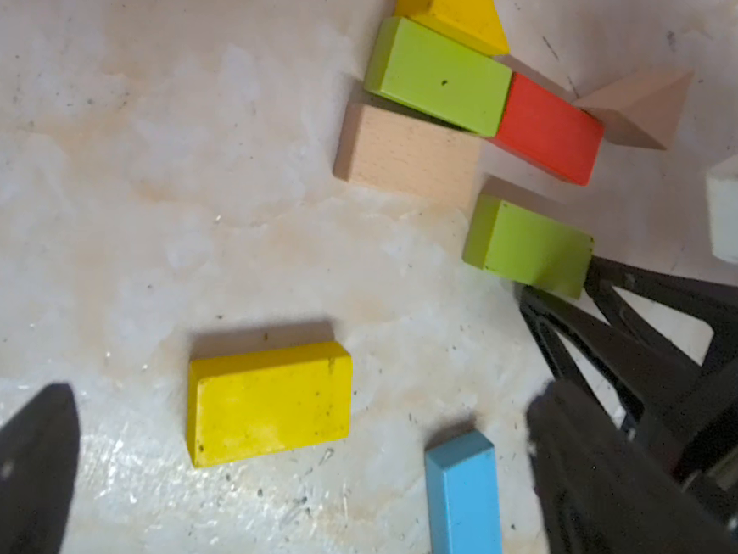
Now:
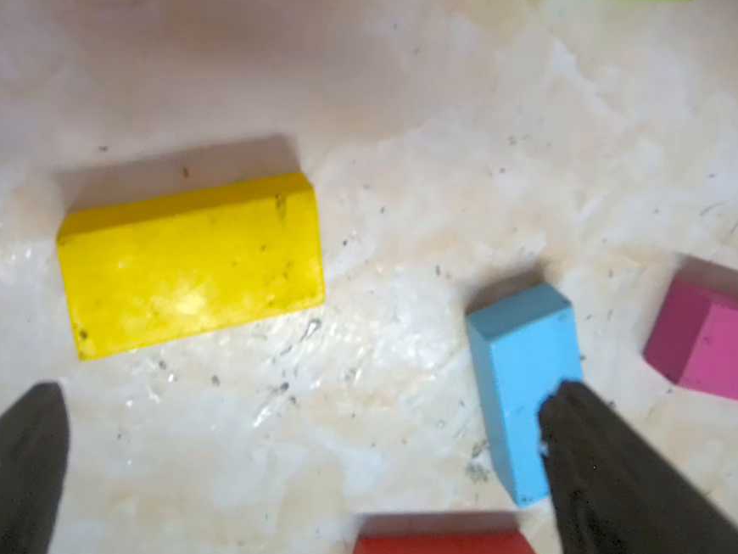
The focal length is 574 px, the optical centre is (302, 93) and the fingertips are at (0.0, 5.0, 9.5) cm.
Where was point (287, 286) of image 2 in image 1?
[328, 421]
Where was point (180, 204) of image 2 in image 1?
[270, 359]
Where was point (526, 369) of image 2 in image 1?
[462, 495]
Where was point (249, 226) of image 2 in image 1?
[311, 378]
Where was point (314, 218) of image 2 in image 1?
[349, 375]
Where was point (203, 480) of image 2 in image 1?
out of view
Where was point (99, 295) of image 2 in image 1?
[216, 420]
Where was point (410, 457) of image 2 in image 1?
out of view
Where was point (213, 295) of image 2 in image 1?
[283, 425]
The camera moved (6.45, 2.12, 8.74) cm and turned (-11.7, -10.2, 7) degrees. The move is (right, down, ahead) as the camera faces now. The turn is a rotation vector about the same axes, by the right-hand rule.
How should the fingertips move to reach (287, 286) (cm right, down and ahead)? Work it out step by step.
Same point in image 1: (328, 421)
Lens distortion: small
Without the rotation = (328, 421) rotated by (11.7, 10.2, -7) degrees = (457, 276)
Parallax in x = 457 − 287 = 170 px
Pixels from centre = 457 − 302 = 155 px
Depth = (focal length × move right − pixels from centre × move ahead) / parallax = (574 × 6.45 − 155 × 8.74) / 170 = (3702.3 − 1354.7) / 170 = 2347.6 / 170 = 13.8 cm
Right of the camera ≈ -0.4 cm
Down from the camera ≈ 4.4 cm
Offset = (right, down, depth) − fingertips = (-0.4, 4.4, 13.8) − (0.0, 5.0, 9.5) = (-0.4, -0.6, 4.3) cm
Would closing now pinch that exact spot? no
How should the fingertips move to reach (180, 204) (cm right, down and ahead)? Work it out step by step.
Same point in image 1: (270, 359)
Lens distortion: small
Without the rotation = (270, 359) rotated by (11.7, 10.2, -7) degrees = (395, 225)
Parallax in x = 395 − 180 = 215 px
Pixels from centre = 395 − 302 = 93 px
Depth = (focal length × move right − pixels from centre × move ahead) / parallax = (574 × 6.45 − 93 × 8.74) / 215 = (3702.3 − 812.82) / 215 = 2889.48 / 215 = 13.4 cm
Right of the camera ≈ -2.9 cm
Down from the camera ≈ 2.4 cm
Offset = (right, down, depth) − fingertips = (-2.9, 2.4, 13.4) − (0.0, 5.0, 9.5) = (-2.9, -2.6, 3.9) cm
Would closing now pinch that exact spot? no
